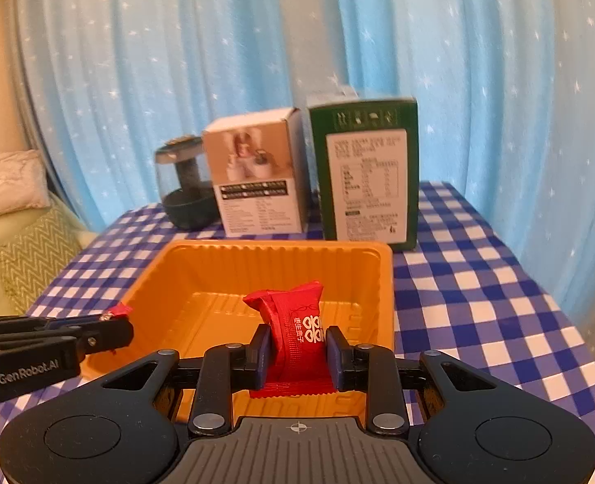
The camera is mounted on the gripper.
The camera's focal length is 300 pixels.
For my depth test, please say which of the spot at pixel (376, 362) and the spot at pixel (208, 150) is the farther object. The spot at pixel (208, 150)
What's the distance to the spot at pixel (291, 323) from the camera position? ~13 cm
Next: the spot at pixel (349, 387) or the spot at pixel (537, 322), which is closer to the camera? The spot at pixel (349, 387)
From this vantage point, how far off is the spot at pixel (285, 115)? ~42 cm
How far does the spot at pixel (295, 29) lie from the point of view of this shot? ~49 cm
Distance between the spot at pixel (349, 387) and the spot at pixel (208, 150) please ~43 cm
